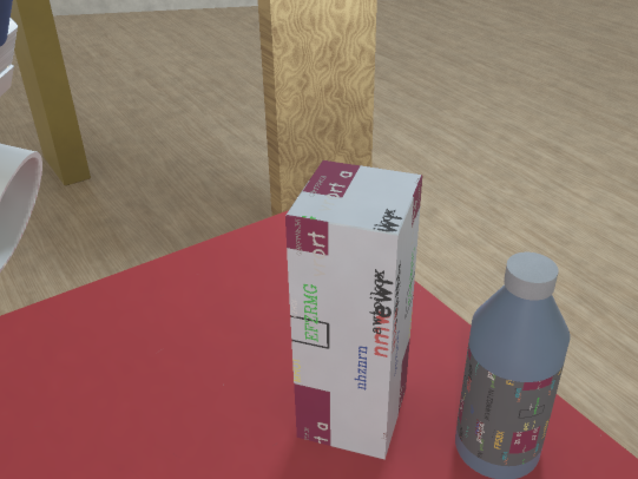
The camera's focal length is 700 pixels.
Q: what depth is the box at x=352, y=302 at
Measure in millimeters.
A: 421 mm.
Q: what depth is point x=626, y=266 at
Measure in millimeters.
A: 1764 mm.
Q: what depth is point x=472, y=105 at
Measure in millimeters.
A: 2562 mm.
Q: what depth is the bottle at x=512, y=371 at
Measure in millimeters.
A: 420 mm.
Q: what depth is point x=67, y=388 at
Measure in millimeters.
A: 557 mm.
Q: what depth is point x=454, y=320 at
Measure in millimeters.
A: 612 mm.
